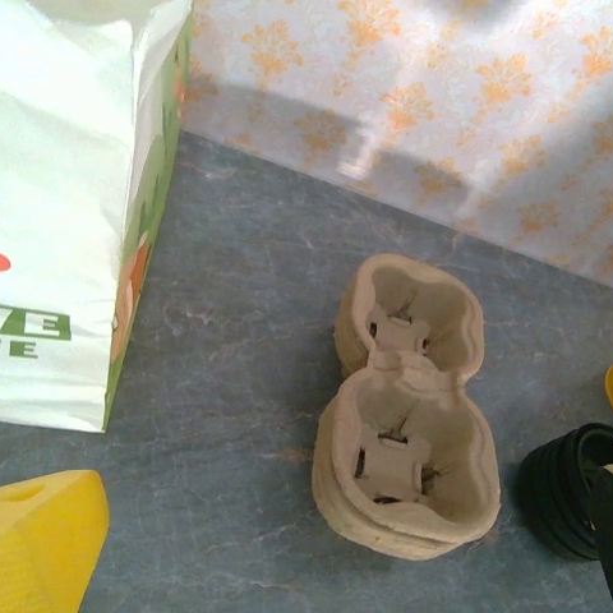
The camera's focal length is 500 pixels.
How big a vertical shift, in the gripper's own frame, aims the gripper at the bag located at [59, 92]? up: 7 centimeters
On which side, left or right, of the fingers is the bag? left
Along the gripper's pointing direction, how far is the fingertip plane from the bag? about 7 centimeters
